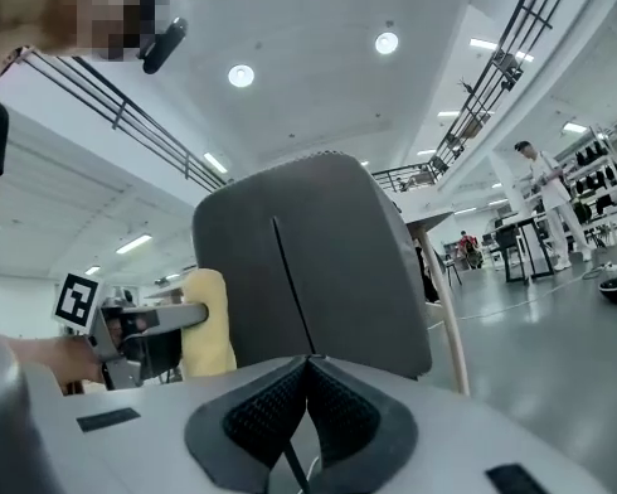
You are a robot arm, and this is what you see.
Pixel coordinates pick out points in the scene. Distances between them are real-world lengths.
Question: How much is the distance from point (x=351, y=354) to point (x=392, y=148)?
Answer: 394.0 inches

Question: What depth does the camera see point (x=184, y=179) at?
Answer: 113.0 inches

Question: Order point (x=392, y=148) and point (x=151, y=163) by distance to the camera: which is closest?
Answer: point (x=151, y=163)

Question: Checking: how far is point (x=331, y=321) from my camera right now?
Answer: 11.2 inches

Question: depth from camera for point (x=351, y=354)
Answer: 11.0 inches

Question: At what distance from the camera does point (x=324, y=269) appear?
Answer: 11.3 inches

